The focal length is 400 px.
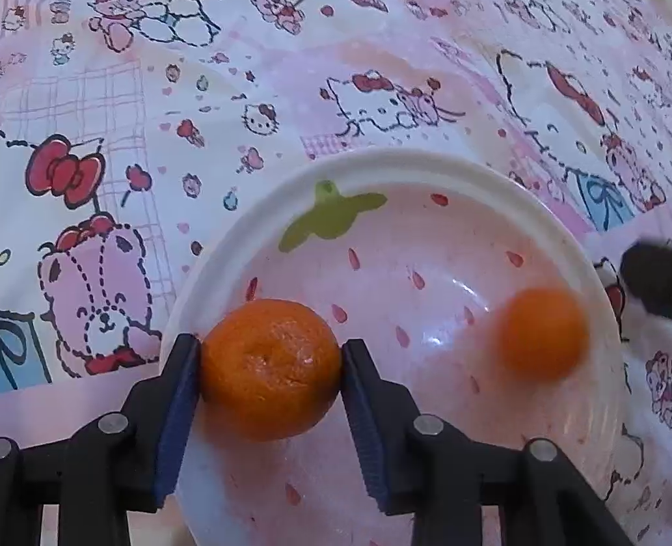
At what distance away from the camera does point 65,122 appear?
0.152m

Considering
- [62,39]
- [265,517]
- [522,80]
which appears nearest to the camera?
[265,517]

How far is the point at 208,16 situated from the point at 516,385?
26.7 centimetres

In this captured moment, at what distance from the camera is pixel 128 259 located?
134 mm

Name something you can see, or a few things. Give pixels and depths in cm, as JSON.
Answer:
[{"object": "pink strawberry-pattern bowl", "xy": [396, 161], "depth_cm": 16.8}]

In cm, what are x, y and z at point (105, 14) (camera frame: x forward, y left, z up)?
(18.1, 13.8, 16.3)

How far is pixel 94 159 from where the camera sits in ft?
0.484

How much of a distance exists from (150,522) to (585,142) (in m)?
0.305

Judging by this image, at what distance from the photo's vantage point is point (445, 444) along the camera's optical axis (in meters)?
0.076

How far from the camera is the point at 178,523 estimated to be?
0.112m

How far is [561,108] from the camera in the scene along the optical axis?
0.224 m

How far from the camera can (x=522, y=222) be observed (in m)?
0.177

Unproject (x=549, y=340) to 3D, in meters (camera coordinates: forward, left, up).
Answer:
(0.154, -0.093, -0.030)

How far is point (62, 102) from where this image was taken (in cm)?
15.5

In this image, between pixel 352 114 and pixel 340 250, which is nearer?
pixel 340 250

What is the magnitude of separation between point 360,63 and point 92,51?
15.7cm

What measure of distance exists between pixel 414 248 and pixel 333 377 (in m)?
0.086

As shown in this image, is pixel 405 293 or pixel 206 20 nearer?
pixel 405 293
